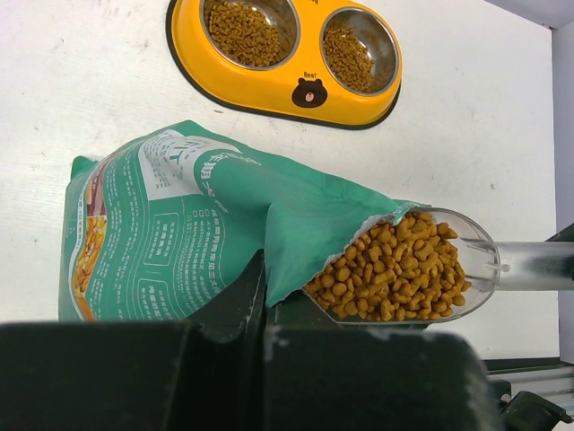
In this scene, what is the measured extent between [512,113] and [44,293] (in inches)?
33.44

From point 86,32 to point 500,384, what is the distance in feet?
2.77

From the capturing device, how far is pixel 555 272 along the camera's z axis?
187 mm

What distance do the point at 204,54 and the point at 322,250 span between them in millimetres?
423

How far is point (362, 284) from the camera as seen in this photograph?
0.16 meters

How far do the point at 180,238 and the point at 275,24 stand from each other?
1.508ft

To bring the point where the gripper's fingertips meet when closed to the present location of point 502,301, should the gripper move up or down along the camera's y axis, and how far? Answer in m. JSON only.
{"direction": "down", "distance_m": 0.134}

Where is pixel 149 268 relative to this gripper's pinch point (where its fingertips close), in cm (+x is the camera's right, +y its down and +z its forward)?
(-6.0, 0.6, 1.8)

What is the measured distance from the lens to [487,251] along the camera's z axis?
17.9 centimetres

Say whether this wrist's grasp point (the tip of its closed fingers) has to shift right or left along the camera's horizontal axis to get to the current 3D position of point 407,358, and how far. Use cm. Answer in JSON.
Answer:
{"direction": "right", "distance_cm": 1.6}

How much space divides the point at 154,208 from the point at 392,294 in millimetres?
121

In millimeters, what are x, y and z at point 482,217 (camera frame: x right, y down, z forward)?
(367, -4, 650)

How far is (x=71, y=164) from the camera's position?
1.372 ft

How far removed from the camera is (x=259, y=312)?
86 mm

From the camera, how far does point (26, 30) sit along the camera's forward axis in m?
0.41

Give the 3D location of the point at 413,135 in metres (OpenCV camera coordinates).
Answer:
(0.221, -0.146, 0.608)

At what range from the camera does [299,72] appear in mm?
489

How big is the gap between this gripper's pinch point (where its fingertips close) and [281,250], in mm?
41

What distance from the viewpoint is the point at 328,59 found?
527mm

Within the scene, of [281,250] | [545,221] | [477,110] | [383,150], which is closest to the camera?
[281,250]

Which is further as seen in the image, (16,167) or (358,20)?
(358,20)

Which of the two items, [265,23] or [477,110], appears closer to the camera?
[265,23]

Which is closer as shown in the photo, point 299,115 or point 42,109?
point 42,109

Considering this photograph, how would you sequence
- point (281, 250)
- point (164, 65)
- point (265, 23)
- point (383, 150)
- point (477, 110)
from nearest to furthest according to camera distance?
point (281, 250)
point (164, 65)
point (265, 23)
point (383, 150)
point (477, 110)

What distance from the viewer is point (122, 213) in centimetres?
18.9

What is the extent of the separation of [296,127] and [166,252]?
0.40m

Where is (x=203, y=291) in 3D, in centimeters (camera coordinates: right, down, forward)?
(-3.5, 3.0, 14.9)
